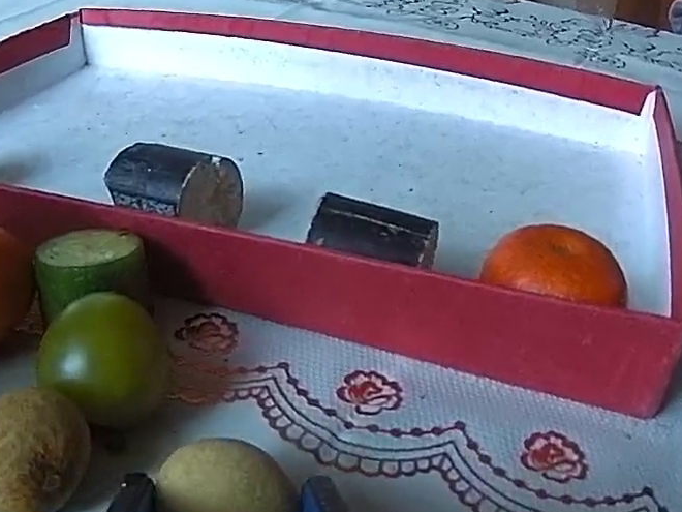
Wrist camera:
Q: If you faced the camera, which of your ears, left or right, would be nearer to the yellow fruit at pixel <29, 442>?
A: right
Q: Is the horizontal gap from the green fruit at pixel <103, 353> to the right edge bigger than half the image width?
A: yes
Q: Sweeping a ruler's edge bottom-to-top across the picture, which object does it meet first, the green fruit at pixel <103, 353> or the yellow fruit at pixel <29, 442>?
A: the yellow fruit
